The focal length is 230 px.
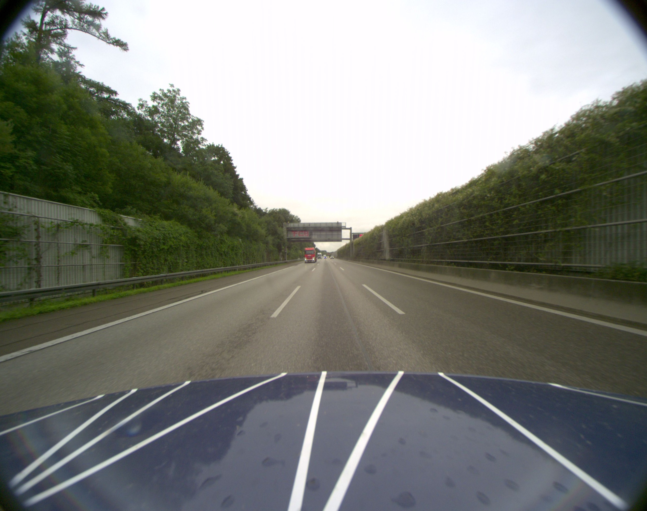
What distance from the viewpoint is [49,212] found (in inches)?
386

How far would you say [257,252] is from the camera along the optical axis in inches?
1472

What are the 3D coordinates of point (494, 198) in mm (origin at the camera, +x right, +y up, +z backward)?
(6464, 2266, -8644)

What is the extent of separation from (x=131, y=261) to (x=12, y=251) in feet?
17.7

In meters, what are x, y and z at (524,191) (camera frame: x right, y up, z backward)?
(7.00, 2.33, -7.97)

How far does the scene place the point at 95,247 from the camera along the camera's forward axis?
37.4ft

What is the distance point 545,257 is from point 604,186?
2351 millimetres

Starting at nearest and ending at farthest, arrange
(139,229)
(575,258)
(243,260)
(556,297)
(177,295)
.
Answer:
(556,297) < (575,258) < (177,295) < (139,229) < (243,260)

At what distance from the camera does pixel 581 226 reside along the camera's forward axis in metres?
6.18

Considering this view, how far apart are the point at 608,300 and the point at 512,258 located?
3878mm

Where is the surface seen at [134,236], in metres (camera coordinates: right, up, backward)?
(-10.88, 1.23, -13.00)

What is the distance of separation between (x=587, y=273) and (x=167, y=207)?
25483mm

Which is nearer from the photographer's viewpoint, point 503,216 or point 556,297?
point 556,297

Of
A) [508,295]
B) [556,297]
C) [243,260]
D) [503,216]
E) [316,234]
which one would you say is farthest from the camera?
[316,234]

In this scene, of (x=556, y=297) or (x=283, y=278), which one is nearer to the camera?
(x=556, y=297)

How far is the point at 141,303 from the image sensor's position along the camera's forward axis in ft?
30.1

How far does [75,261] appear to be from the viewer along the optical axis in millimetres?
10788

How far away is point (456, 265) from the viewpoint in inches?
464

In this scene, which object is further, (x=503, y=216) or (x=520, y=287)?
(x=503, y=216)

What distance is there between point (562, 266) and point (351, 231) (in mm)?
52037

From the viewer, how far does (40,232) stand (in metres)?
9.32

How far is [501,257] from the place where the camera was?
8722mm

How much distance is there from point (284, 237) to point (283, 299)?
47607mm
